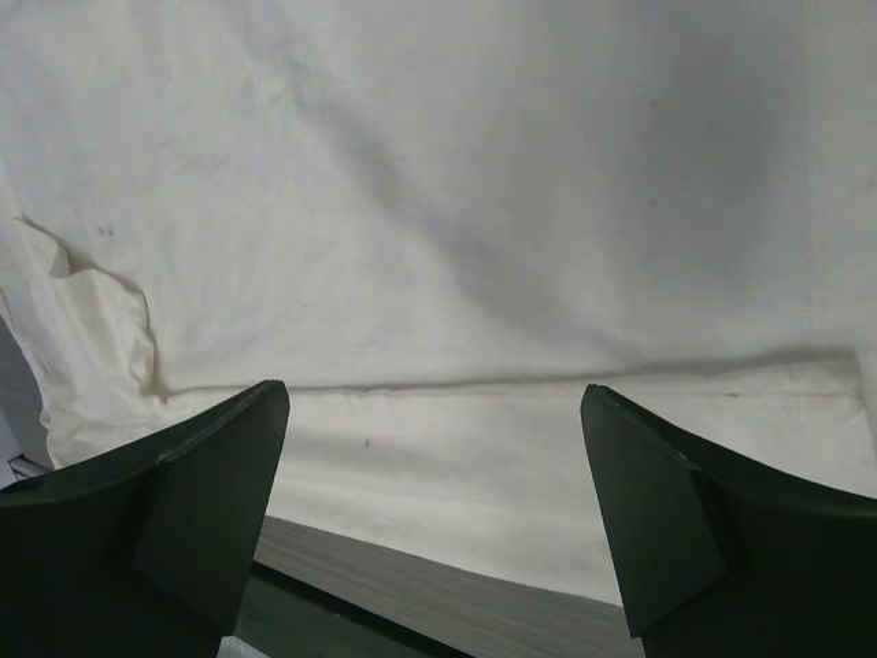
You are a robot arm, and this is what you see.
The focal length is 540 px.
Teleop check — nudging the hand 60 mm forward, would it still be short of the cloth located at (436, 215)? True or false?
True
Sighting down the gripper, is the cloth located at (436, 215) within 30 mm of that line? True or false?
True
